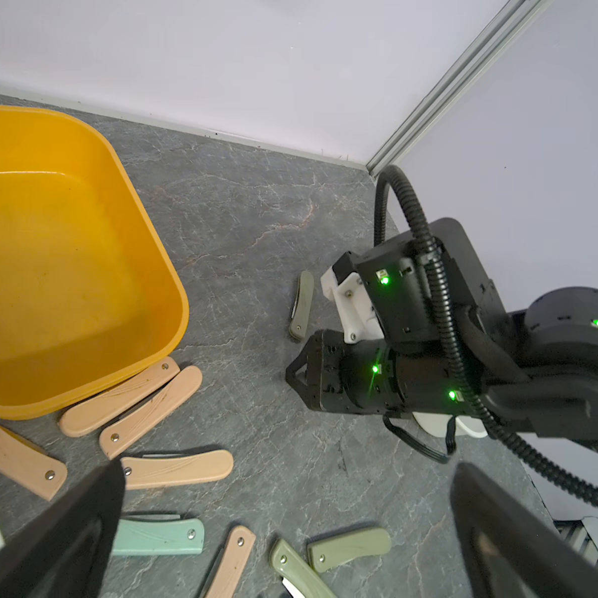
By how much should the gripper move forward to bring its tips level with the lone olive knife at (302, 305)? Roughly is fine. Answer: ~33 centimetres
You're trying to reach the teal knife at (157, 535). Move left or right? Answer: Left
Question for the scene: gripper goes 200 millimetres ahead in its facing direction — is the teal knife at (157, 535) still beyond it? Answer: No
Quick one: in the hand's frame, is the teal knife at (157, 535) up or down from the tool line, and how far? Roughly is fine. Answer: Down by 18 centimetres
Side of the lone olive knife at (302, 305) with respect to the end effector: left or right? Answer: Right
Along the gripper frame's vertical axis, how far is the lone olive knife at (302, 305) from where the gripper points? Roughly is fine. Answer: Down by 13 centimetres
